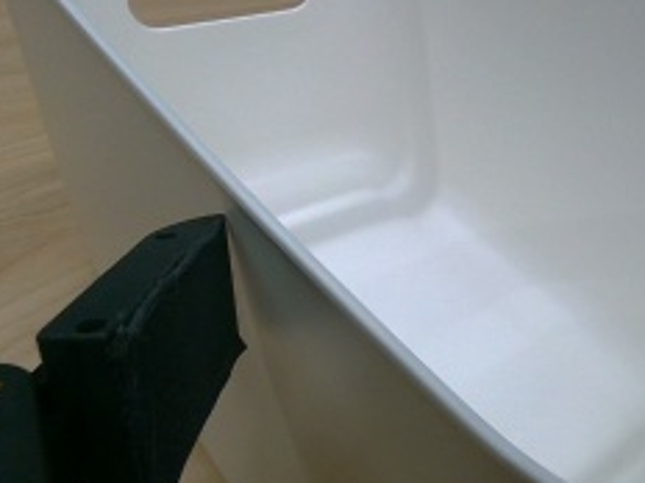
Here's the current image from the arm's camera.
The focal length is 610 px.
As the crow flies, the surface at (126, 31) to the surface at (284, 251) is 20 cm.
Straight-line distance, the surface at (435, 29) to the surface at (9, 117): 24 cm.
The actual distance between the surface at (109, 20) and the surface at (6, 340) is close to 13 cm.
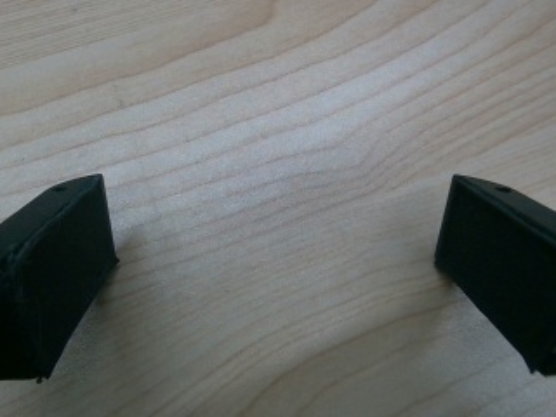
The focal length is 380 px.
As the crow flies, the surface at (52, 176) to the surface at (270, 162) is 6 cm.
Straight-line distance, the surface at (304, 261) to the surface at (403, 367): 4 cm.
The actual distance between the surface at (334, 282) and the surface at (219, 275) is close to 3 cm.
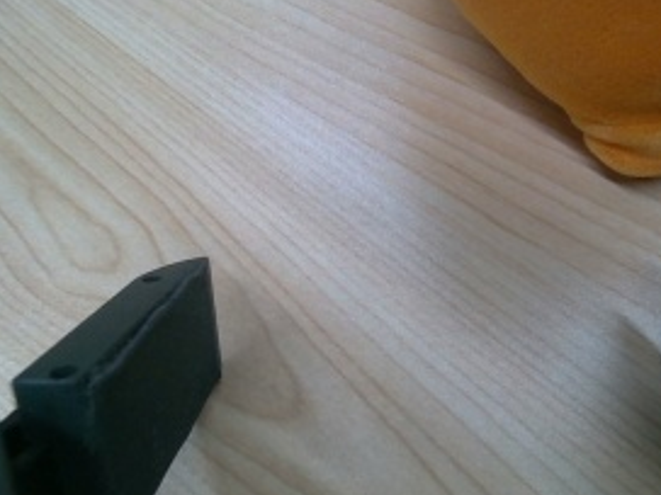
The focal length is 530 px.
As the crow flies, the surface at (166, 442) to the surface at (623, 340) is 8 cm.
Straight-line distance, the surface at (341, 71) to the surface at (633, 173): 8 cm.
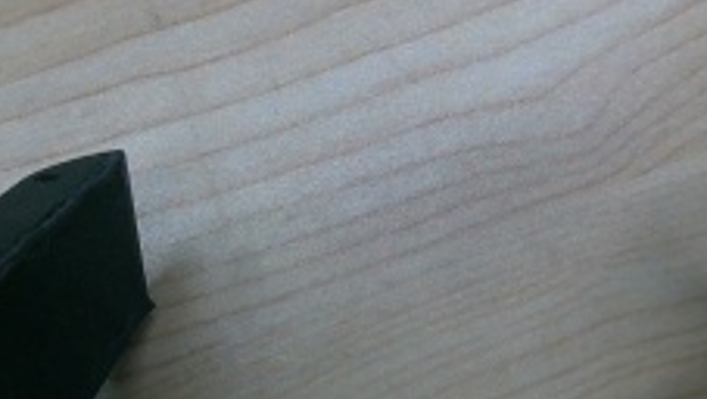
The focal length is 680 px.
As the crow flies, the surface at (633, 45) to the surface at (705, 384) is 6 cm.
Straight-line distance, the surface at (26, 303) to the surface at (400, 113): 7 cm.
